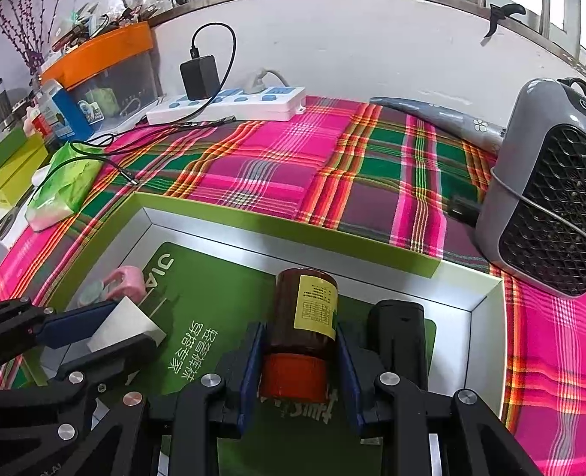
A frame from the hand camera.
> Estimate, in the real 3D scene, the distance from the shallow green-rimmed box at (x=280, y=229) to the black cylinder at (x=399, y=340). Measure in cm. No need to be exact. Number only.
8
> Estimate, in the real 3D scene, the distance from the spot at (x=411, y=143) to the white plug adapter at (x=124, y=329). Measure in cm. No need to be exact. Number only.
30
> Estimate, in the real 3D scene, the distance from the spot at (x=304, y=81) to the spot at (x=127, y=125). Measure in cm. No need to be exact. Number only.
36
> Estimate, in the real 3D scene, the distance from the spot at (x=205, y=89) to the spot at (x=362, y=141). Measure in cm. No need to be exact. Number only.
24
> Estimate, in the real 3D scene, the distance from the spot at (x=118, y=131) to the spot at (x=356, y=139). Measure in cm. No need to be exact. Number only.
45
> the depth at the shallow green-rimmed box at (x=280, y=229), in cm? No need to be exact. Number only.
14
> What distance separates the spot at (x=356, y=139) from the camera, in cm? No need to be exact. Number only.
26
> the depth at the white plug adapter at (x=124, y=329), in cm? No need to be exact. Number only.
11
